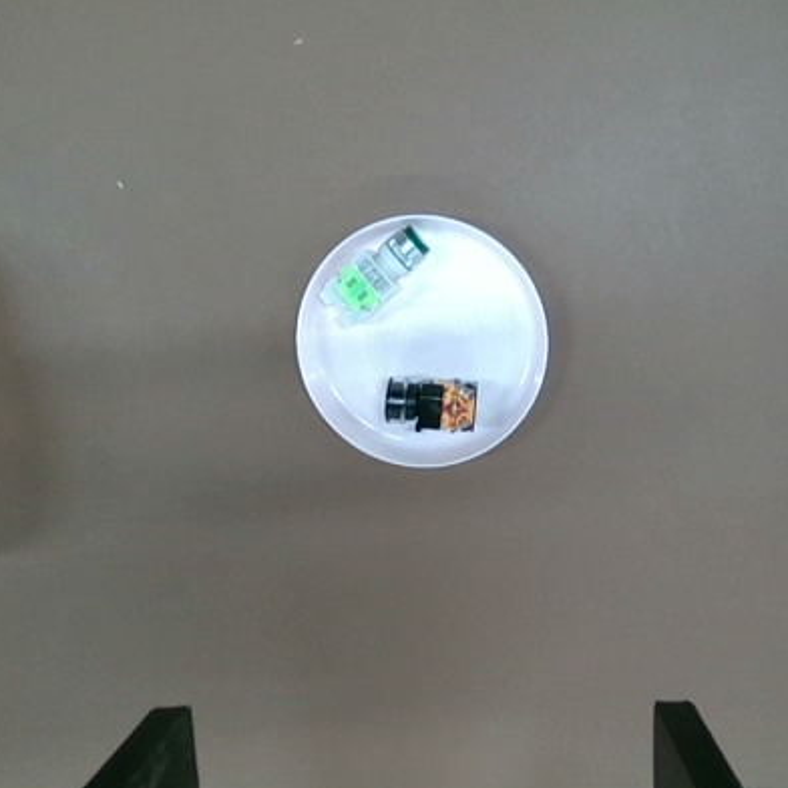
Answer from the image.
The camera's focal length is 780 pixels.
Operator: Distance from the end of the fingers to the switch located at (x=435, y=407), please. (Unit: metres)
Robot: 0.410m
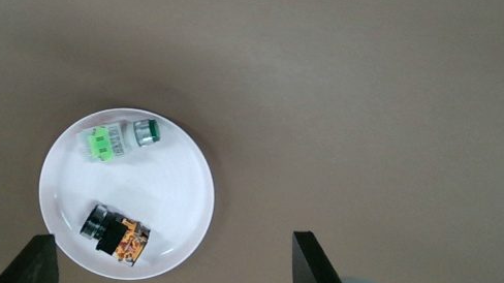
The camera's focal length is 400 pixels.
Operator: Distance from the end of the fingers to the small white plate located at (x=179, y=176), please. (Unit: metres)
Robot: 0.267m
